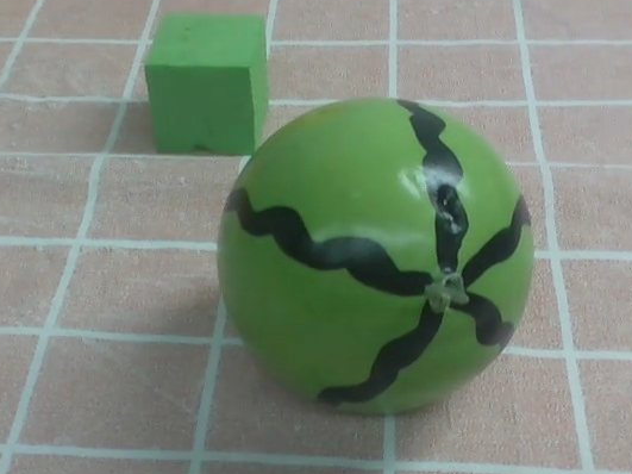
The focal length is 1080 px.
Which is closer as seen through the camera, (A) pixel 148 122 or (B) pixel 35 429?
(B) pixel 35 429

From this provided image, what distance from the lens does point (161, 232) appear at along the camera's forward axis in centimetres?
34.2

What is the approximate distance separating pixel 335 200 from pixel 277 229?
0.049ft

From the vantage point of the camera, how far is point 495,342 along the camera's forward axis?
25.2 centimetres

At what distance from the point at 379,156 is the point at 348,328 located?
0.126 feet

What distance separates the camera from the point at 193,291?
1.053 ft

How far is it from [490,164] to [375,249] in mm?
38

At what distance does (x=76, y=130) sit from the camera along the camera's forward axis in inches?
15.16

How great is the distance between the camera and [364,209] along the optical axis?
0.763 ft

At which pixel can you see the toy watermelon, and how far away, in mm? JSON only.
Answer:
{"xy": [375, 251], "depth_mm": 232}

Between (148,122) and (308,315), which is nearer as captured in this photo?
(308,315)

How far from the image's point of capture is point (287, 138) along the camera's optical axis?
253 millimetres

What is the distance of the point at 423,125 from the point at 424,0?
21.2 cm

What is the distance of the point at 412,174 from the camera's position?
0.774 ft

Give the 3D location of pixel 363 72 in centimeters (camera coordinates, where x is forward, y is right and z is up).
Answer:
(40.8, 1.8, 6.2)

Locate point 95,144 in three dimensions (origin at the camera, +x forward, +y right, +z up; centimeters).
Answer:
(37.8, -7.8, 3.3)

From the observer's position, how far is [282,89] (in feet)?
1.319

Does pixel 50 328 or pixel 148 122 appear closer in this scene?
pixel 50 328
